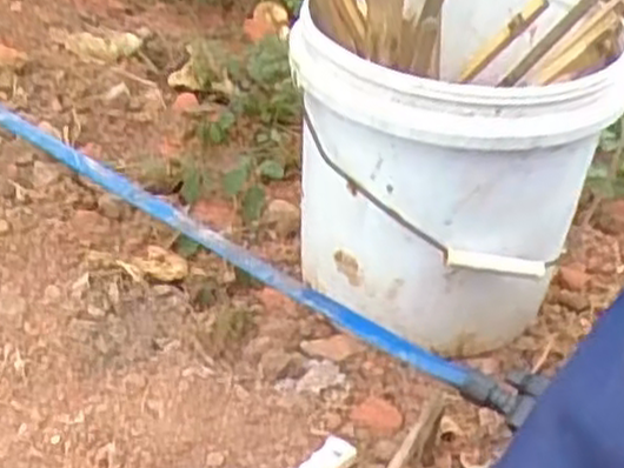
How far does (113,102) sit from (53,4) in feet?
1.094

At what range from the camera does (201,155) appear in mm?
954

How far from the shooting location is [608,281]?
0.877 meters

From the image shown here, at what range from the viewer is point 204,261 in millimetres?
822

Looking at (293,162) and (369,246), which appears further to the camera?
(293,162)

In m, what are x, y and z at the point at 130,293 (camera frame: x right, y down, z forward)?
(-0.158, 0.052, 0.761)

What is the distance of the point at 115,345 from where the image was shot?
28.23 inches

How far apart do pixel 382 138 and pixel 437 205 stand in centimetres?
6.7

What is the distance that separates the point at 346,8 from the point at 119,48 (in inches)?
16.84

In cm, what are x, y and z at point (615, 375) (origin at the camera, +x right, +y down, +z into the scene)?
(10.5, 4.9, 31.5)

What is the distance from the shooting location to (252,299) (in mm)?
799

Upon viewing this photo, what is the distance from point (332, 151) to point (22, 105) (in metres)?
0.460

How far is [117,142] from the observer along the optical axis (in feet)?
3.200

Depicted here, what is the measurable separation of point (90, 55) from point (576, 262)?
61.1 centimetres

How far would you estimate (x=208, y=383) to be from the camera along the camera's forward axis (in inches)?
27.36

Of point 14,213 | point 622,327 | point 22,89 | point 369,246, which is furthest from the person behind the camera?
point 22,89

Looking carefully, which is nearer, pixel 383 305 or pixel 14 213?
pixel 383 305

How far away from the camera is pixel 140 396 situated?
68.1cm

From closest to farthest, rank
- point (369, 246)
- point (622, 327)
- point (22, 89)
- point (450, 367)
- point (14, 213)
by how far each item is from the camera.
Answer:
point (622, 327) → point (450, 367) → point (369, 246) → point (14, 213) → point (22, 89)

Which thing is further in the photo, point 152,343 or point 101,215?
point 101,215

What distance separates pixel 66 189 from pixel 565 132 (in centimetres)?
48.8

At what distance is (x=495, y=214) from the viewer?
673mm

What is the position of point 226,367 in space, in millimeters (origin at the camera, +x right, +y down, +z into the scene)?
(-69, 108, 714)
